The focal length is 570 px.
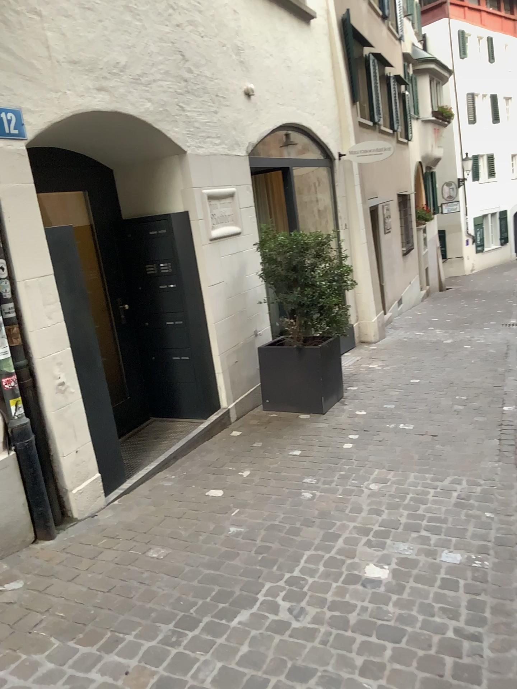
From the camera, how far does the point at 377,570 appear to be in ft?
8.53

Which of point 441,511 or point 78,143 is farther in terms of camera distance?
point 78,143

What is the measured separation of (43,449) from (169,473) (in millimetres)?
1018

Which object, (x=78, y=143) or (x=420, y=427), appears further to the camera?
(x=420, y=427)

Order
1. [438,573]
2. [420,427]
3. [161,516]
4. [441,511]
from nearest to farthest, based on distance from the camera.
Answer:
[438,573] < [441,511] < [161,516] < [420,427]

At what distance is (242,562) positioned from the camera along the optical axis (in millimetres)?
2746

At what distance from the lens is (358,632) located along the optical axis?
7.22 feet

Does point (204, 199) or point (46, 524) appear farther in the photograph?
point (204, 199)

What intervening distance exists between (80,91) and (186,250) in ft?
4.80

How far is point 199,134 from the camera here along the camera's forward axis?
4.63 m

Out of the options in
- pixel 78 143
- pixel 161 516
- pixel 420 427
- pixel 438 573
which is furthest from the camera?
pixel 420 427

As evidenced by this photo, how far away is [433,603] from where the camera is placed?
92.4 inches

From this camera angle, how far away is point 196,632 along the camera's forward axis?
7.41 feet

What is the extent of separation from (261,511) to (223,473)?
2.16 ft

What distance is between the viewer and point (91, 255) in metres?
4.53

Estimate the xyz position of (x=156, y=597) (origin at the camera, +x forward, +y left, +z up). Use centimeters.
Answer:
(250, 45, -111)

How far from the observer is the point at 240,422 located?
4.92m

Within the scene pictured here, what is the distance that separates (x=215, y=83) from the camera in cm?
489

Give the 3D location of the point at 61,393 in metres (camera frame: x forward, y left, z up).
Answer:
(3.26, 1.12, -0.29)

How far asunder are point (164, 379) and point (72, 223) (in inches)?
65.2

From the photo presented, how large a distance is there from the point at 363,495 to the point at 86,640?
1734 mm

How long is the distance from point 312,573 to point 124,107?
3.04 meters

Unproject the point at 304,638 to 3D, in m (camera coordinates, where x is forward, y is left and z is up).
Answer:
(2.19, -0.17, -1.13)
